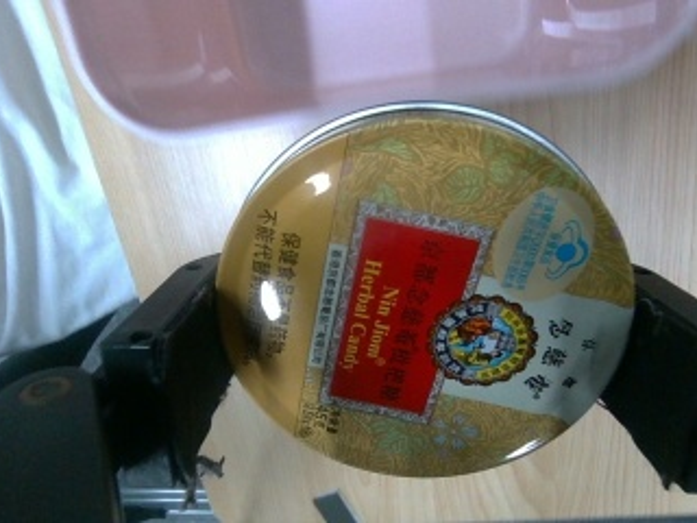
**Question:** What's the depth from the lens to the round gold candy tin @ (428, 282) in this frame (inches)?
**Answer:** The round gold candy tin @ (428, 282) sits 3.0 in from the camera.

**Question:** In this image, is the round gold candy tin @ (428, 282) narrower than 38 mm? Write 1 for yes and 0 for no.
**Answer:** 0

